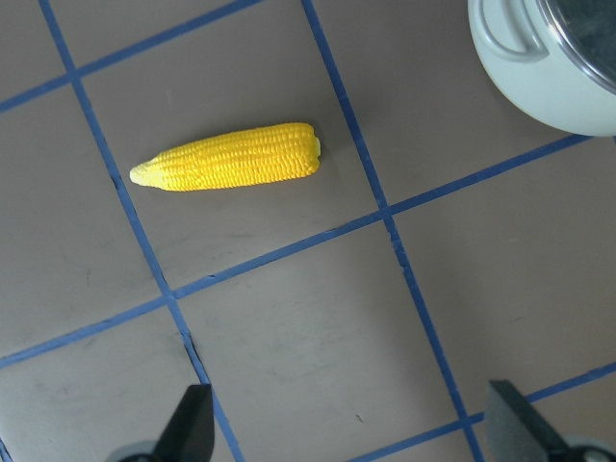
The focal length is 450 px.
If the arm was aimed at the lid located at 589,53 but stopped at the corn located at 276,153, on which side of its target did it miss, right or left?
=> left
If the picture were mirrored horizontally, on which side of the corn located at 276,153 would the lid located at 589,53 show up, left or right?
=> left
